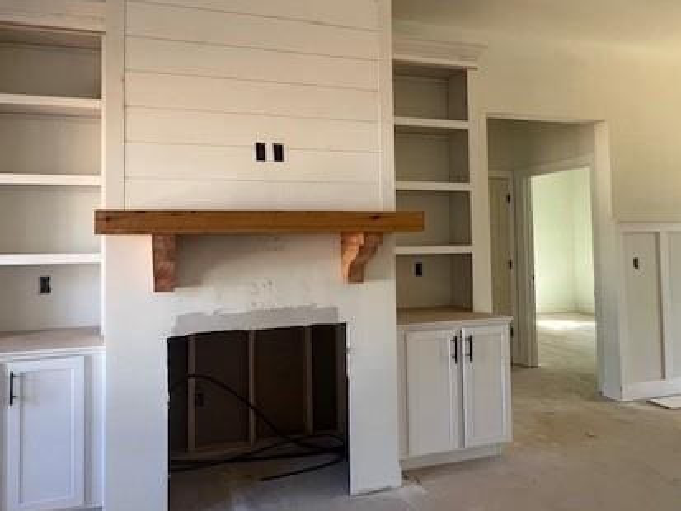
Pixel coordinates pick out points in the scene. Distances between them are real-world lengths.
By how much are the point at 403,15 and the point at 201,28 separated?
66.4 inches

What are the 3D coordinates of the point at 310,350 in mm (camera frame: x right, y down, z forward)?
(-217, 635, 3526)

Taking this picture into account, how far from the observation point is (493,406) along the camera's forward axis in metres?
3.23

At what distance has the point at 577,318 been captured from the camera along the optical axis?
9.20 meters

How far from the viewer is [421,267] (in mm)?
3688

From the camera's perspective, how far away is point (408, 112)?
3.61m

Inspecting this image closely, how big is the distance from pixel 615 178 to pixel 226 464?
3.78 m

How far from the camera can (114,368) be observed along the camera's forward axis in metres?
2.29

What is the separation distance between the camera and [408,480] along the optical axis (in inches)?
117

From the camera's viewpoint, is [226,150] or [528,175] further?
[528,175]

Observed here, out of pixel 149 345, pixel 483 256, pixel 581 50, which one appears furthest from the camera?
pixel 581 50

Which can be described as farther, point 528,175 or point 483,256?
point 528,175

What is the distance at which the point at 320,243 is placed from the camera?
2717mm

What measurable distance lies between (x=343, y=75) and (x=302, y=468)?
7.39 ft

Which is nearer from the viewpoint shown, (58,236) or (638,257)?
(58,236)

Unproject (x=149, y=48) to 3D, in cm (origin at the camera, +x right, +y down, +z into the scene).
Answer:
(-92, -100, 233)

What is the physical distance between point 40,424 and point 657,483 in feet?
10.4

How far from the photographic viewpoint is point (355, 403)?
2795mm

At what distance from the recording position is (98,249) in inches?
109

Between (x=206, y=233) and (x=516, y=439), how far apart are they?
102 inches

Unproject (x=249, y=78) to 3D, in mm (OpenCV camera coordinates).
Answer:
(-468, -906, 2535)

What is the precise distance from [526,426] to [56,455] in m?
3.08

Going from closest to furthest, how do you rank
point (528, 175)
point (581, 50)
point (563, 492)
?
1. point (563, 492)
2. point (581, 50)
3. point (528, 175)
